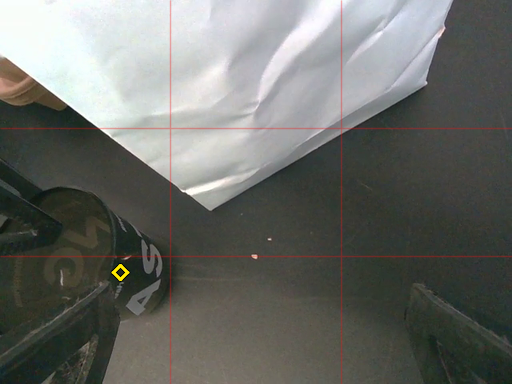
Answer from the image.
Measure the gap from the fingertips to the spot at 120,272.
Something like 10.7 cm.
